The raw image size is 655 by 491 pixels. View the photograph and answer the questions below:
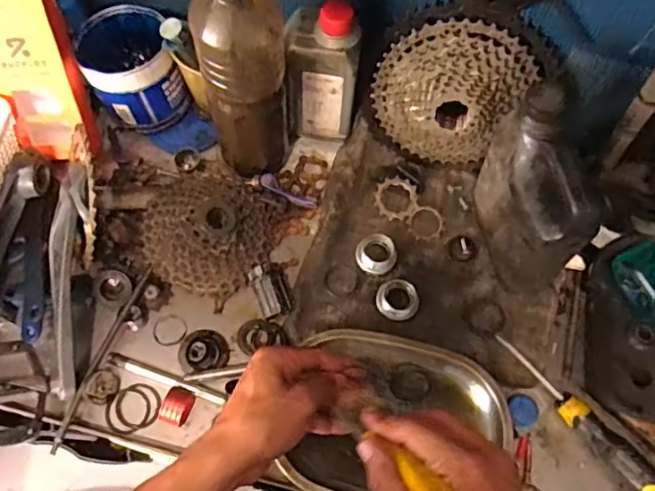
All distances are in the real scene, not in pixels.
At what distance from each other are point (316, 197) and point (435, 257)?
149 mm

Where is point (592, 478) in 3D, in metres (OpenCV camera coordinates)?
(0.251, 0.220, 0.531)

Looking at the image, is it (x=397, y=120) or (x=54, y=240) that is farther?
(x=397, y=120)

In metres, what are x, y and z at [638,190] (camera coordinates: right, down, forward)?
(0.300, -0.053, 0.541)

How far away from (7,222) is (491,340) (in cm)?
51.2

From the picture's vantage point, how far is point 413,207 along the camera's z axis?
24.74 inches

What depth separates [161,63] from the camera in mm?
573

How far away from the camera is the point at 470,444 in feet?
1.208

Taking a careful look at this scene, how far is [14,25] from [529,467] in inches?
25.23

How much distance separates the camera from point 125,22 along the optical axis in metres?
0.610

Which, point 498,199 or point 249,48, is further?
point 498,199

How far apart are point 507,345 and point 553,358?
0.050m

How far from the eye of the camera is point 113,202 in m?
0.553

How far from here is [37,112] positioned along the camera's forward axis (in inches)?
23.68

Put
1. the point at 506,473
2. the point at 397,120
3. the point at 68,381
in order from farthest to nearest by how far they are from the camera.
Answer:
the point at 397,120, the point at 68,381, the point at 506,473

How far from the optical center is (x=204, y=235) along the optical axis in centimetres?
55.1

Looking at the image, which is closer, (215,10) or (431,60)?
(215,10)

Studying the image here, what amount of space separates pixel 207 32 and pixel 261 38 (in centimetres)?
4.2

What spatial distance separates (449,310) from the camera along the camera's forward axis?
58.7 cm

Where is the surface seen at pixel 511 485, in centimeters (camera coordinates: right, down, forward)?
(12.0, 15.7, 36.7)

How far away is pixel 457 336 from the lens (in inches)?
22.51

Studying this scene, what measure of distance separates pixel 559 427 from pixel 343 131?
1.240 ft

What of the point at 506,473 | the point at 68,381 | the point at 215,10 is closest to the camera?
the point at 506,473
